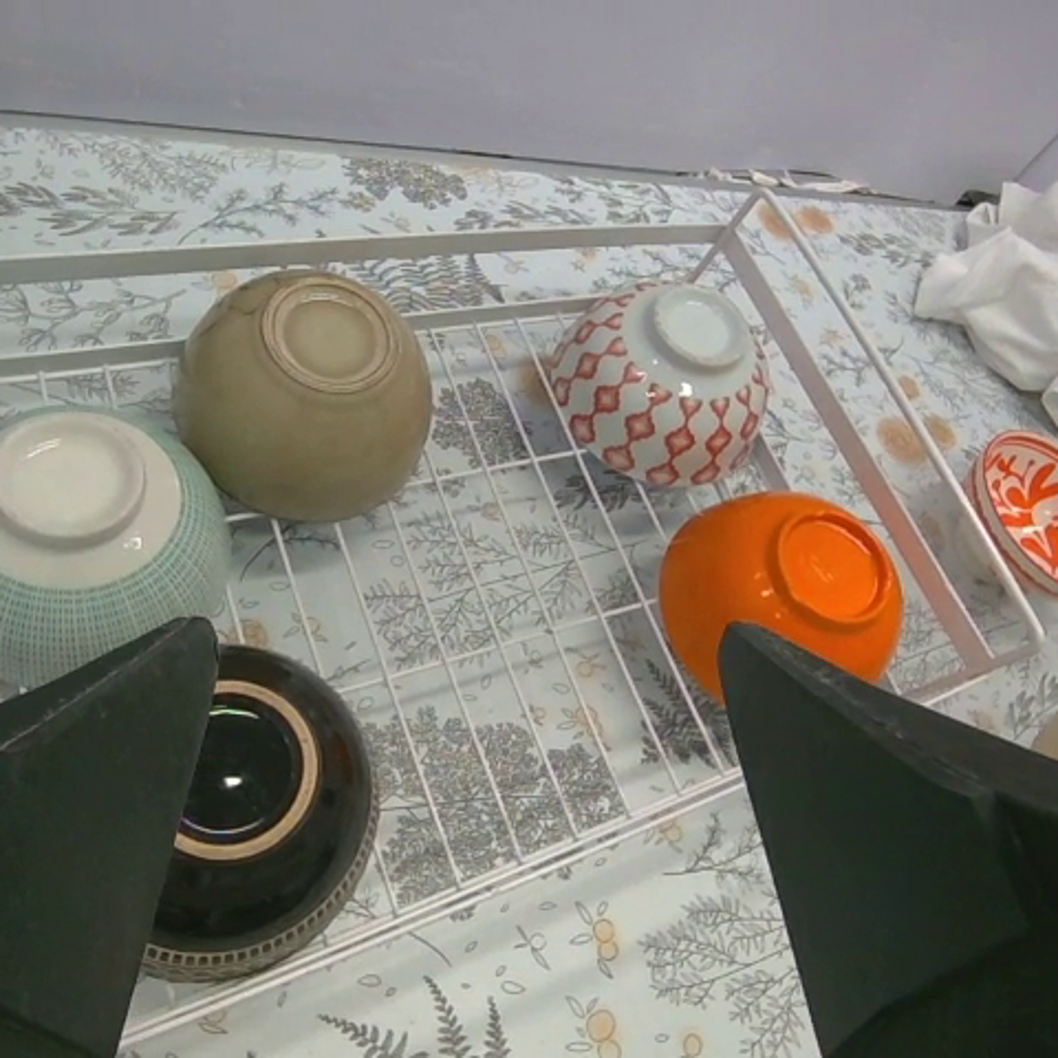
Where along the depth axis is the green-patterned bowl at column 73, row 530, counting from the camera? Roughly 27.8 centimetres.
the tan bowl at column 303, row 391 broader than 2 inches Yes.
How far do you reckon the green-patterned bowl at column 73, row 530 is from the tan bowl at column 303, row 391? Roughly 9.6 centimetres.
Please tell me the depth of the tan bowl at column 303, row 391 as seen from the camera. Roughly 32.5 centimetres.
